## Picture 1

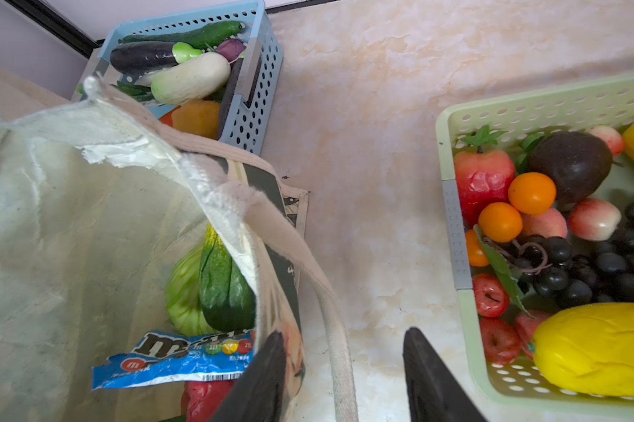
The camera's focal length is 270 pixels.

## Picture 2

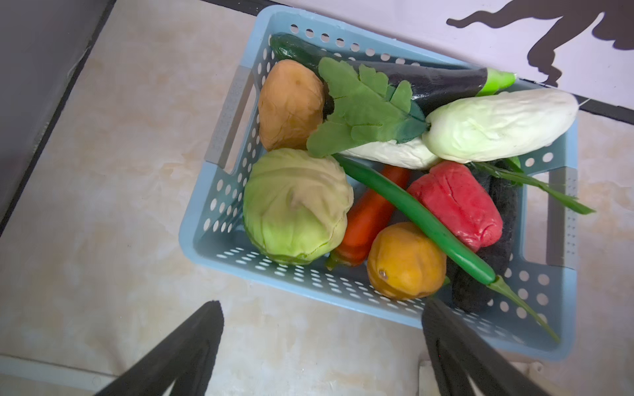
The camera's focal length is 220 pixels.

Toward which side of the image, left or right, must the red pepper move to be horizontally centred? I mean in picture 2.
Left.
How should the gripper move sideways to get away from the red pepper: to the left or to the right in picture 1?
Right.
